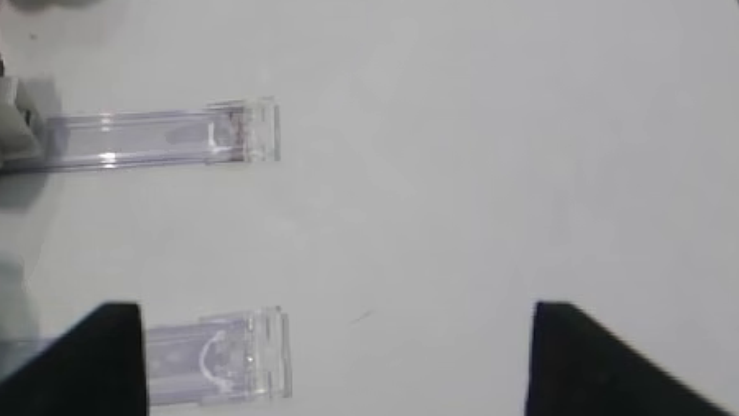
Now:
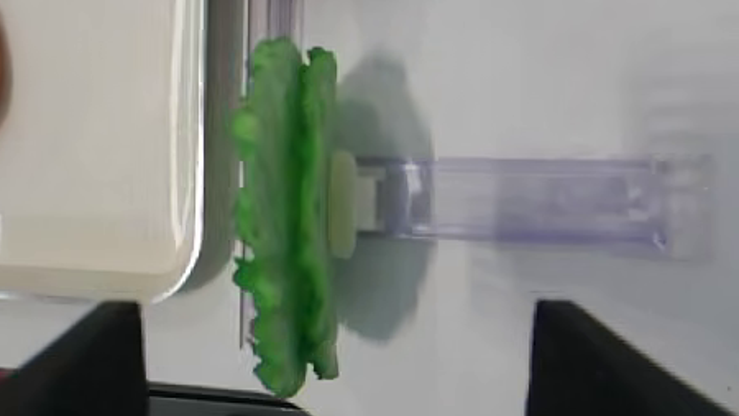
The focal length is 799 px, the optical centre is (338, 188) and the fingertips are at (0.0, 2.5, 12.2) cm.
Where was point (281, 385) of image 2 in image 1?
out of view
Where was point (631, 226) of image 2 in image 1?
[221, 382]
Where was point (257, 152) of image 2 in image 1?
out of view
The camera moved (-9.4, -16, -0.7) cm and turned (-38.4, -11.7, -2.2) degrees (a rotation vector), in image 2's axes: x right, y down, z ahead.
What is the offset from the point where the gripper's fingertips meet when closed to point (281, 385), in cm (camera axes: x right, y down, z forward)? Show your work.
In image 1: out of view, so can't triangulate
Estimated depth ≈ 24.1 cm
Right of the camera = (x - centre x) · depth / focal length = (281 - 338) · 24.1 / 799 = -1.7 cm
Down from the camera = (y - centre y) · depth / focal length = (385 - 188) · 24.1 / 799 = 5.9 cm
From the fingertips = (right, down, depth) - fingertips = (-1.7, 5.9, 24.1) - (0.0, 2.5, 12.2) = (-1.7, 3.4, 11.9) cm
Between the fingers? no
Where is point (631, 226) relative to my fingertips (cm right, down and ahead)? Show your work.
In image 1: (221, 382)
Lens distortion: small
Without the rotation = (221, 382) rotated by (38.4, 11.7, 2.2) degrees = (392, -183)
Parallax in y = -183 - 226 = -409 px
Pixels from centre = -183 - 188 = -371 px
Depth = (focal length · move down - pixels from centre · move ahead) / parallax = (799 · (-16) - (-371) · (-0.7)) / (-409) = (-12784 - 259.7) / (-409) = -13043.7 / (-409) = 31.9 cm
Right of the camera = (x - centre x) · depth / focal length = (631 - 338) · 31.9 / 799 = 11.7 cm
Down from the camera = (y - centre y) · depth / focal length = (226 - 188) · 31.9 / 799 = 1.5 cm
From the fingertips = (right, down, depth) - fingertips = (11.7, 1.5, 31.9) - (0.0, 2.5, 12.2) = (11.7, -1.0, 19.7) cm
Between the fingers? no
